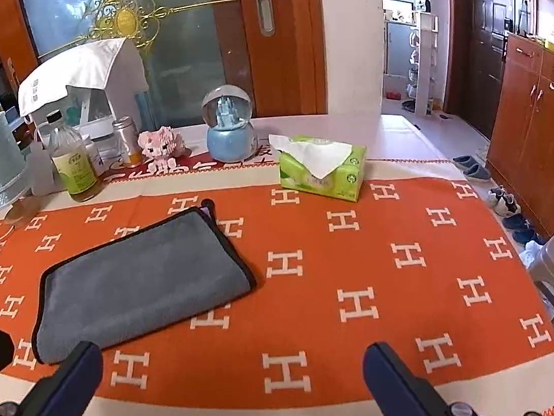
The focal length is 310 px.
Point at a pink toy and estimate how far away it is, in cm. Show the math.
Position in the image: (162, 145)
Endpoints: (144, 155), (183, 142)
Span in the image = sqrt((183 - 144)^2 + (155 - 142)^2) = 41 px
Physical span ≈ 8.6 cm
Depth = focal length * physical span / span in the image = 310 * 8.6 / 41 = 65.0 cm
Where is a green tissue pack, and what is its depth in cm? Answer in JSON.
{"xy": [343, 183], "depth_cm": 45.0}
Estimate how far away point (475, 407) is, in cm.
22.1
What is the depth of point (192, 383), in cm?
30.5
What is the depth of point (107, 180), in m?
0.642
